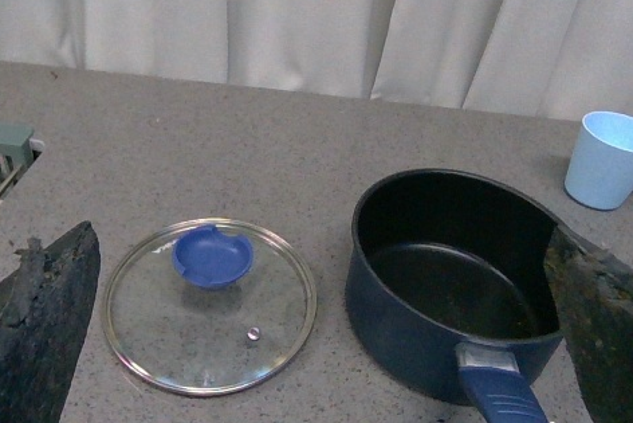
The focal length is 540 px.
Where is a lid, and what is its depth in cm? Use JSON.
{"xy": [211, 340], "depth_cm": 39.6}
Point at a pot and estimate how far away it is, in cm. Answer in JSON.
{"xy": [452, 309], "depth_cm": 43.0}
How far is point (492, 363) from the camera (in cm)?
30.7
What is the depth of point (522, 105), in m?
0.712
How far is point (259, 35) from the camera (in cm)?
70.3
